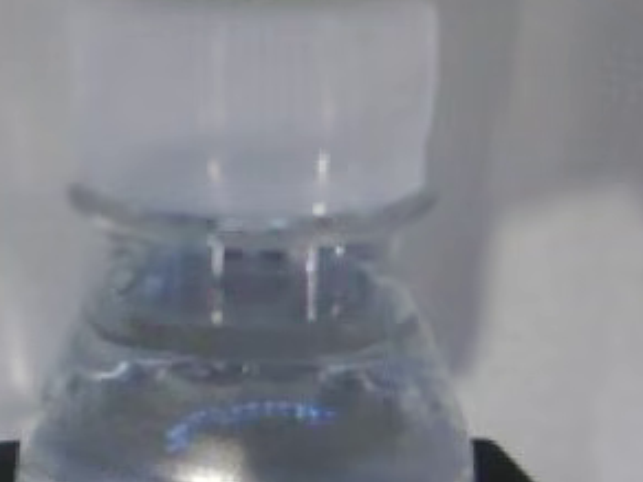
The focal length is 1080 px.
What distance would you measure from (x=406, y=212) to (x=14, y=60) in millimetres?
49

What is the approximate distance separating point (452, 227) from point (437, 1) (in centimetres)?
2.7

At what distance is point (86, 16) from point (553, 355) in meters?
0.07

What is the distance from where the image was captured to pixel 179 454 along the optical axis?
9.0cm

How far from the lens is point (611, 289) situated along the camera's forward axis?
0.14 m

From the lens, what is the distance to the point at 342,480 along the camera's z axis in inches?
3.53

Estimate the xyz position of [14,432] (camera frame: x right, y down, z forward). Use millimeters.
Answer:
(-39, 25, 136)

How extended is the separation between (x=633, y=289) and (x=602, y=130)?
0.02 metres

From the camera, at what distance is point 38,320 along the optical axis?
0.13m

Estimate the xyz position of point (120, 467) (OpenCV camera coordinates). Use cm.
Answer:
(-1.7, 1.9, 9.1)

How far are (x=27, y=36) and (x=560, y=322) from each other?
0.07 metres

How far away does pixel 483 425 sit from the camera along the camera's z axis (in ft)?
0.46

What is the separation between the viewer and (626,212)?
13.2cm

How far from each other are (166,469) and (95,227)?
4.5cm

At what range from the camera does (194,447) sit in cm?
9.0

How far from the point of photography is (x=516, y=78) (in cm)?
12.6

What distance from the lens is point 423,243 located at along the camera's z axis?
13.1cm

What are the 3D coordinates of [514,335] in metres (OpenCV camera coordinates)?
(0.024, 0.012, 0.136)
